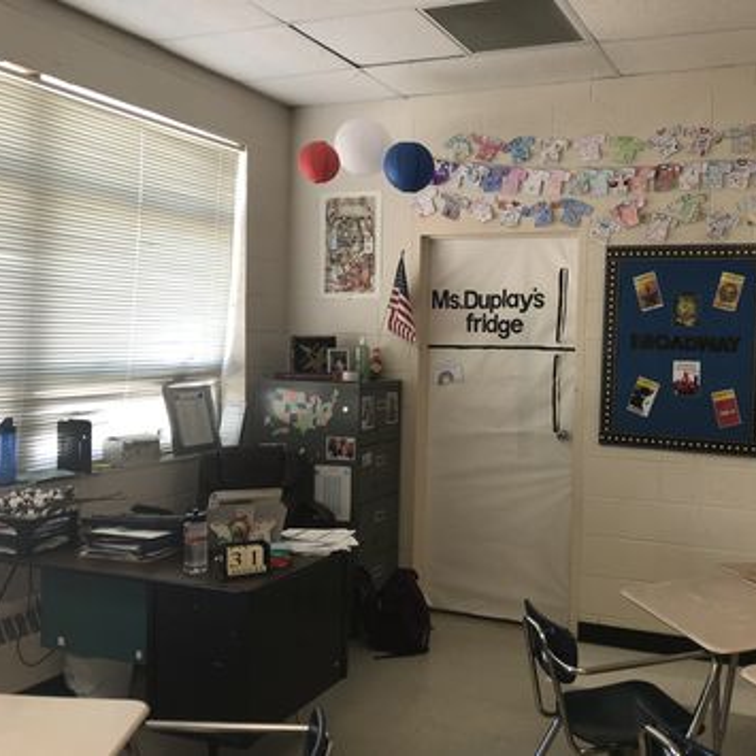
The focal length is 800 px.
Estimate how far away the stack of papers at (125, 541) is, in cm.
287.7
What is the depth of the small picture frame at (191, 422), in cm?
403.5
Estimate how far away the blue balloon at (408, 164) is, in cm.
384.4
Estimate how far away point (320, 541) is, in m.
3.02
